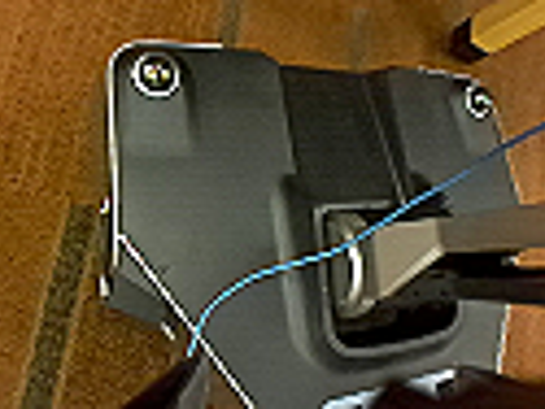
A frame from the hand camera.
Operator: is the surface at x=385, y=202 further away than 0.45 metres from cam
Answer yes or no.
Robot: yes
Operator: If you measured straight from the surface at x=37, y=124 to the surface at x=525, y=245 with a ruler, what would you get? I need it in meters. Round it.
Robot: about 0.74 metres
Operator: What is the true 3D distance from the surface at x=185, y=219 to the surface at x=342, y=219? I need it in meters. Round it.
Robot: about 0.18 metres
